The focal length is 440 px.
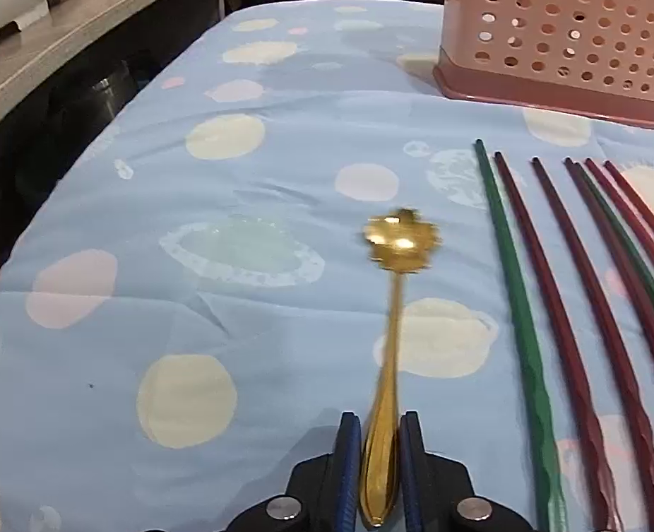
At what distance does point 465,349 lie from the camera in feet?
0.466

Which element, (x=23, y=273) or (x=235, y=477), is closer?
(x=235, y=477)

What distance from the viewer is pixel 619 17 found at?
198mm

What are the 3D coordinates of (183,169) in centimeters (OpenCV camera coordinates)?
(-7.6, -5.1, 21.6)

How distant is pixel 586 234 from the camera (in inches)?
7.04

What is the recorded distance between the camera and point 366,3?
44.5 centimetres

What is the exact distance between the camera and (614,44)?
21.4 cm

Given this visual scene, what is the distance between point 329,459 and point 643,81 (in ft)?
1.055

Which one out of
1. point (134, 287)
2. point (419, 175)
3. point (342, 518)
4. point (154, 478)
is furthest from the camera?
point (419, 175)

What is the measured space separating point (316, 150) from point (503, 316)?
12.7 centimetres

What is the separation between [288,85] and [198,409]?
223 millimetres

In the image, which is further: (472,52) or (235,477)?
(472,52)

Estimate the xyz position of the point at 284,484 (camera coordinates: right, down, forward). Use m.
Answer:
(-0.014, 0.063, 0.114)

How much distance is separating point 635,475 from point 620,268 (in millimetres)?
97

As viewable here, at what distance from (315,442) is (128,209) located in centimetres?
14.6

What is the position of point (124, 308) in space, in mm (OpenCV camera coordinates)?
(-81, 15, 159)

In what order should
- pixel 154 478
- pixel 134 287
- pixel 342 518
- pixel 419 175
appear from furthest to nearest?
1. pixel 419 175
2. pixel 134 287
3. pixel 154 478
4. pixel 342 518

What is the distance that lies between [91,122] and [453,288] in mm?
519

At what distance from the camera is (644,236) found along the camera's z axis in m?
0.175

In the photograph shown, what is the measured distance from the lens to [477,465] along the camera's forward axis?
11.5cm

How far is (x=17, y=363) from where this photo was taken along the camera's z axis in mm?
143

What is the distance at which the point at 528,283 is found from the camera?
0.161 m

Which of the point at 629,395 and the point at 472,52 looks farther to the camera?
the point at 472,52
